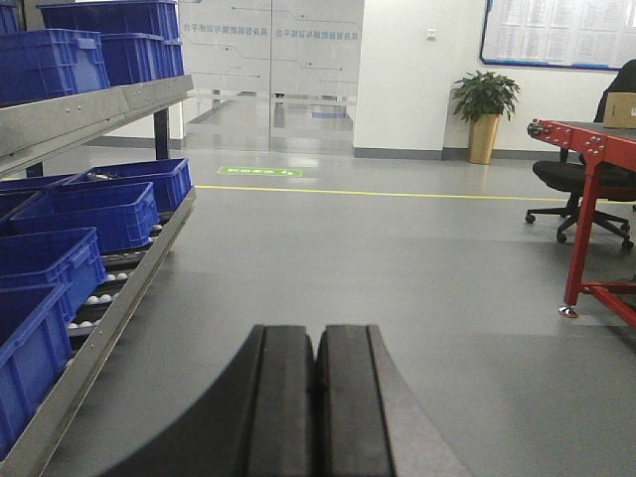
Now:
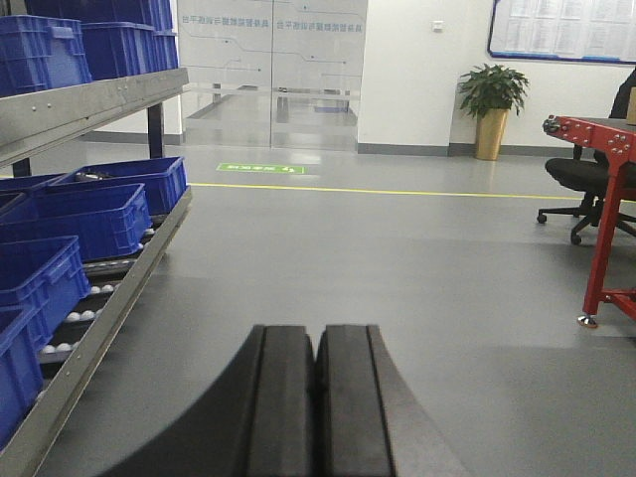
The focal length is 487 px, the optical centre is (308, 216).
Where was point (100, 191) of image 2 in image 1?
[112, 189]
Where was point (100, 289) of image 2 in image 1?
[115, 277]
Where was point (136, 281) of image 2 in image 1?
[147, 271]
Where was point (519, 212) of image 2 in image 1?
[509, 212]
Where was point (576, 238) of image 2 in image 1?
[562, 237]
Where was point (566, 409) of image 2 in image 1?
[544, 388]
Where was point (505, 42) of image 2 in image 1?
[497, 49]
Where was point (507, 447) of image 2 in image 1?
[487, 420]
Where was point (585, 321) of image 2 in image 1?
[566, 311]
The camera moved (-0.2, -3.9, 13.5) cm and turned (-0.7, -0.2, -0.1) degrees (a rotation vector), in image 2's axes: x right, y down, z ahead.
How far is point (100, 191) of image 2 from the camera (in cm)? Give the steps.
Same point in image 1: (112, 189)
Lens distortion: small
Corrected for the turn = (112, 189) rotated by (0.7, 0.2, 0.1) degrees = (114, 183)
Disparity in x = 114 - 100 = 14 px
Pixels from centre = 114 - 308 = -194 px
Depth = (focal length · move right - pixels from centre · move ahead) / disparity = (487 · (-0.2) - (-194) · 13.5) / 14 = (-97.4 - (-2619)) / 14 = 2521.6 / 14 = 180.1 cm
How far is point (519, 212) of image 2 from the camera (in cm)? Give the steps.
Same point in image 1: (509, 212)
Lens distortion: small
Corrected for the turn = (509, 212) rotated by (0.7, 0.2, 0.1) degrees = (511, 206)
Disparity in x = 511 - 519 = -8 px, too small to triangulate
Depth by eye ≈ 338.4 cm
